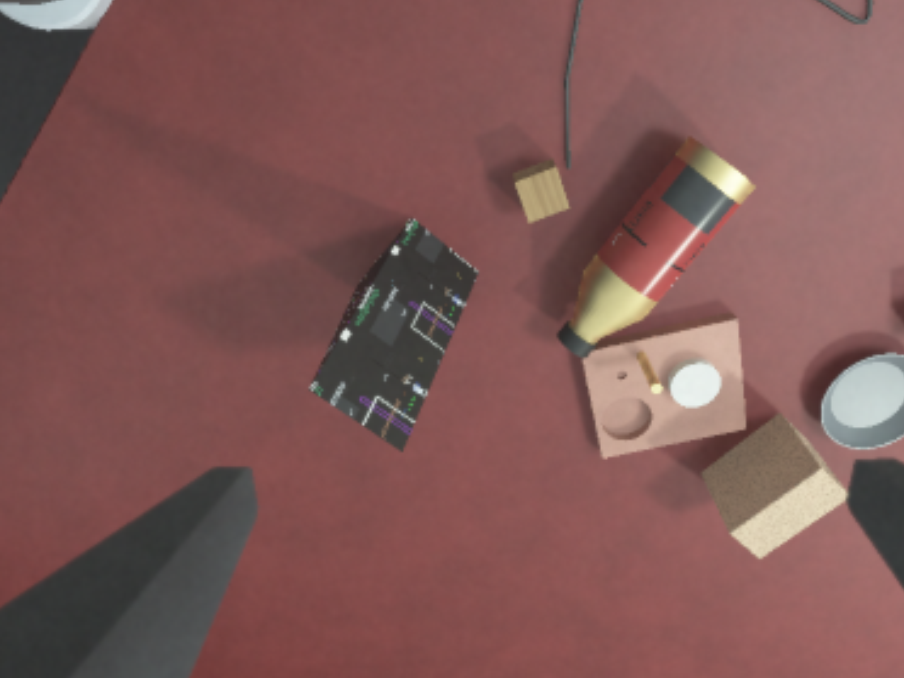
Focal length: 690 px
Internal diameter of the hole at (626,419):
4.3 centimetres
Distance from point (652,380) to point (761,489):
14.3 centimetres
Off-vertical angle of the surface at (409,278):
22 degrees
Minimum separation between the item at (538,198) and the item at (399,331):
5.9 centimetres
